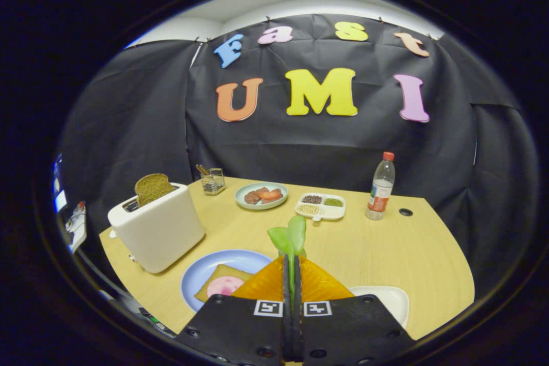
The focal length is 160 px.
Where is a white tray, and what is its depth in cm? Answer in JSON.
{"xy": [331, 212], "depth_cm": 51.4}
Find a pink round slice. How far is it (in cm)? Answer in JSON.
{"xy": [225, 283], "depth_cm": 22.1}
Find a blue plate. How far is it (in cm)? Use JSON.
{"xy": [245, 261], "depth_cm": 29.6}
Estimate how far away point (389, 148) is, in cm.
69.9
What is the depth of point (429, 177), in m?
0.669
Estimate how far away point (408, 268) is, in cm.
25.3
